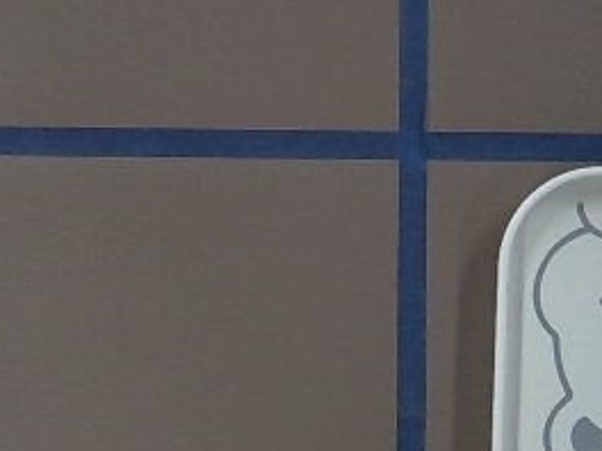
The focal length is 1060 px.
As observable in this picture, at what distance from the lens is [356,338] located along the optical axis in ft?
1.197

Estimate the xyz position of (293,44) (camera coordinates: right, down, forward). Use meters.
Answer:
(-0.003, -0.062, 0.371)

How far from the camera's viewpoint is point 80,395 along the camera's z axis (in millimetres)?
362

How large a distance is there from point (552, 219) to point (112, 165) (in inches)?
6.02

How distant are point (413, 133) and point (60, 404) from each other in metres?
0.153

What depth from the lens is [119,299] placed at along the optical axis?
0.365 meters

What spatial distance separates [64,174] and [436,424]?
0.507ft

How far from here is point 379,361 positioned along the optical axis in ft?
1.196

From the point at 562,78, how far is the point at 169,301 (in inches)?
6.17

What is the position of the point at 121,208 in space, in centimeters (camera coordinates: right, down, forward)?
(-6.1, -0.6, 36.7)

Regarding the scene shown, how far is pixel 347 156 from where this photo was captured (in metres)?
0.369

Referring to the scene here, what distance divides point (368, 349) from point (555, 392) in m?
0.066

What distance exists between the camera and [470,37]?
0.372 metres

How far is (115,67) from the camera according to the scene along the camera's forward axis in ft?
1.212

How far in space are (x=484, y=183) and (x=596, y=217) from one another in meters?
0.040

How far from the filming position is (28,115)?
0.368 meters

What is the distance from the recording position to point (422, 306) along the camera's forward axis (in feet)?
1.200

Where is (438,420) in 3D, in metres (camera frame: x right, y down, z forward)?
(0.048, 0.068, 0.363)
